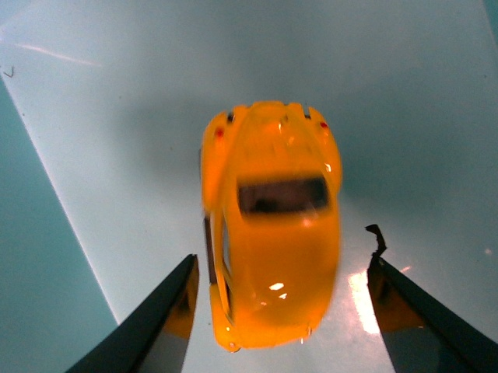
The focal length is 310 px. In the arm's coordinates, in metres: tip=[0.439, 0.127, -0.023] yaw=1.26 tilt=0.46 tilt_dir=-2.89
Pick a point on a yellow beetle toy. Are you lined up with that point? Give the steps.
Yellow beetle toy: pixel (272, 225)
Going straight down, the gripper lands at: (276, 256)
Gap right in the picture ≈ 0.001 m
Gap up in the picture ≈ 0.015 m
Picture right, in the arm's axes = (cos(yaw), sin(yaw)) = (cos(1.26), sin(1.26)) = (0.306, 0.952)
Picture up, in the arm's axes = (-sin(yaw), cos(yaw)) = (-0.952, 0.306)
Move = gap right * picture right + gap up * picture up = 0.001 * (0.306, 0.952) + 0.015 * (-0.952, 0.306) = (-0.014, 0.006) m
New position = tip + move = (0.439, 0.127) + (-0.014, 0.006) = (0.425, 0.133) m
Distance to move = sqrt((-0.014)^2 + 0.006^2) = 0.015 m
Lined up (within 0.02 m)? 0.015 < 0.02, so yes
